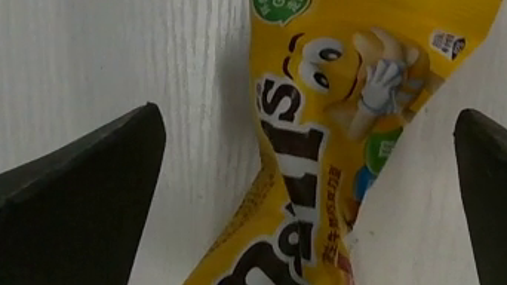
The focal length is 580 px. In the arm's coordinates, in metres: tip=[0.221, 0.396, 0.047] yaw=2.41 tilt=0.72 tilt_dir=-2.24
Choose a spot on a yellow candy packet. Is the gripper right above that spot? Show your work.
Yellow candy packet: pixel (331, 189)
Where the gripper would land: (308, 120)
Offset right in the image ≈ 0.007 m
Offset up in the image ≈ -0.015 m
Image right, in the arm's axes = (cos(yaw), sin(yaw)) = (cos(2.41), sin(2.41)) = (-0.744, 0.668)
Image up, in the arm's axes = (-sin(yaw), cos(yaw)) = (-0.668, -0.744)
Move = offset right × image right + offset up × image up = 0.007 × (-0.744, 0.668) + (-0.015) × (-0.668, -0.744) = (0.005, 0.016) m
Goal = tip + move = (0.221, 0.396) + (0.005, 0.016) = (0.226, 0.412) m
Distance to move = √(0.005² + 0.016²) = 0.017 m
Lined up (within 0.02 m)? 0.017 < 0.02, so yes
